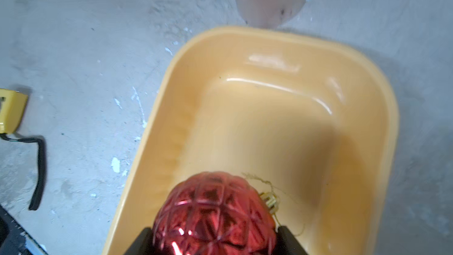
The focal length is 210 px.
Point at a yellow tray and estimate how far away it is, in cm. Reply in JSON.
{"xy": [275, 107], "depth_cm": 20.5}
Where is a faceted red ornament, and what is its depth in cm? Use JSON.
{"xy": [214, 238], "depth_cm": 7.1}
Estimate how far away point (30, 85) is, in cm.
30.9
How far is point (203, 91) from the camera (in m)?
0.223
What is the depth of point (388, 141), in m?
0.122
